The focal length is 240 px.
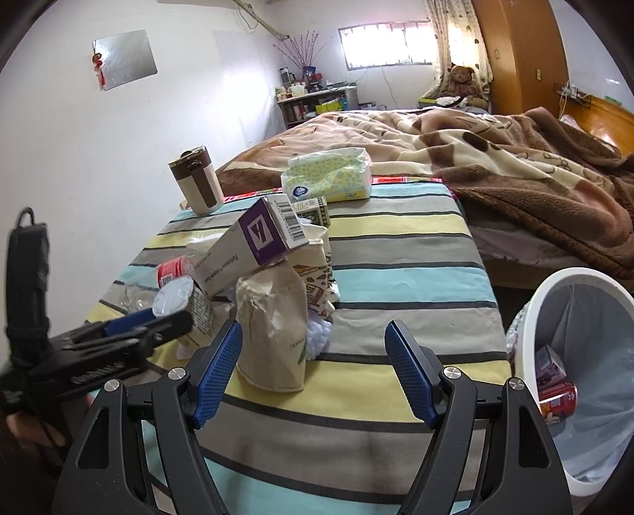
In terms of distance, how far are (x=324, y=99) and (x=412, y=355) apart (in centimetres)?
258.1

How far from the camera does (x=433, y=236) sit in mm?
254

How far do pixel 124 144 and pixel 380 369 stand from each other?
143.4 cm

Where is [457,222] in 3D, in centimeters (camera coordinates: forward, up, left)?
(26.5, 5.1, -18.3)

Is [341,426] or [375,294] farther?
[375,294]

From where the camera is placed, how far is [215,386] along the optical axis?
7.9cm

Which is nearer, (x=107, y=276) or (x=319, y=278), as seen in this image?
(x=319, y=278)

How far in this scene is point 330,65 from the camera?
196.4 centimetres

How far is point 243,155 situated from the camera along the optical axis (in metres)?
0.775

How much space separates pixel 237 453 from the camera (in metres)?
0.128

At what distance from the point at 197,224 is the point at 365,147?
553 millimetres

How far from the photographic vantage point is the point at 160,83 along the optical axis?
94.5 centimetres

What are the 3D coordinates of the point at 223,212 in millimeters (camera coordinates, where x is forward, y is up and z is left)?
(452, 98, 173)

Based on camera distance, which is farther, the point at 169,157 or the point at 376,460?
the point at 169,157

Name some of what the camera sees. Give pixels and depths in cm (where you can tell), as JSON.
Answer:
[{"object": "paper bag", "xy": [274, 329], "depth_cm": 13.9}, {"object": "white bin", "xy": [555, 277]}, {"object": "brown-and-cream flask", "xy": [198, 182], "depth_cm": 39.6}, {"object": "brown blanket", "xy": [515, 166]}, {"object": "tissue pack", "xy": [329, 178], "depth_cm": 35.5}]

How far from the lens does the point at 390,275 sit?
22.7 cm

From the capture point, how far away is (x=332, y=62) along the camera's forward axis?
193.0 centimetres

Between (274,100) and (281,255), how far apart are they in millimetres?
2462
